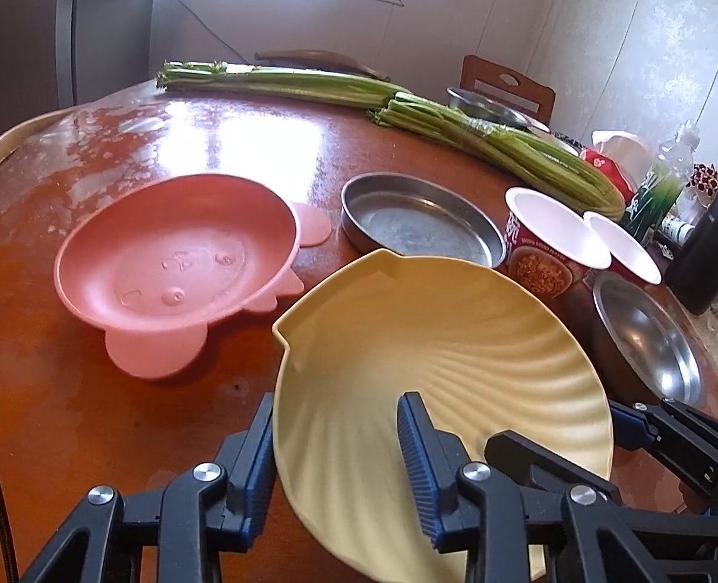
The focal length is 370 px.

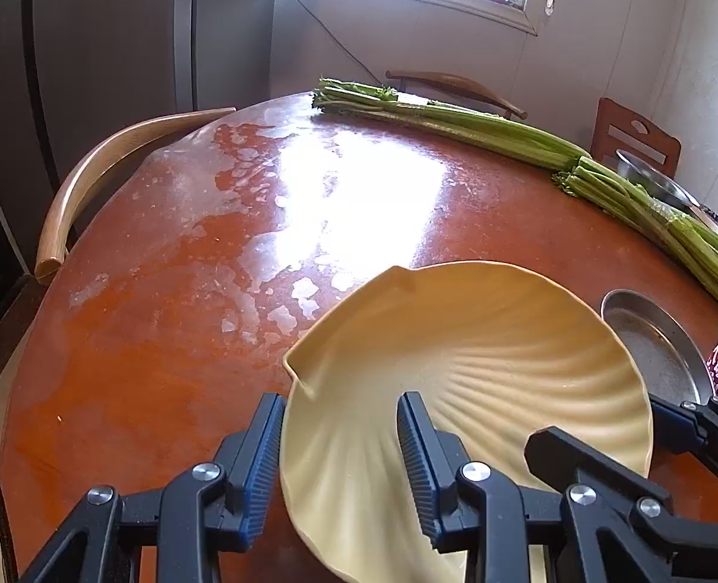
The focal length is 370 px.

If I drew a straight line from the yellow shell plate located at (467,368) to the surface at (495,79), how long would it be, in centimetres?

They're about 131.9 cm apart.

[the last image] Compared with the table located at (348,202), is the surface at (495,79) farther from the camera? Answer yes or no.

Yes.

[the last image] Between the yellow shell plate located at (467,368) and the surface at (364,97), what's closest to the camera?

The yellow shell plate located at (467,368).

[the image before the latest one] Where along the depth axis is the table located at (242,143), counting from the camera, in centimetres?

35.6 cm, roughly.

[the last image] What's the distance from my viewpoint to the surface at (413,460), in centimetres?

Looks like 9.0 cm.

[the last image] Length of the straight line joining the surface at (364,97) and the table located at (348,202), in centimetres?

My estimate is 24.3 cm.

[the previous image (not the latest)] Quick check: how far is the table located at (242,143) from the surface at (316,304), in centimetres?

29.2 cm or so.

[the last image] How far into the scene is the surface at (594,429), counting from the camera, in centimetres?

The depth is 11.9 cm.

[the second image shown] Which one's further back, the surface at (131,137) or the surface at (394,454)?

The surface at (131,137) is further.

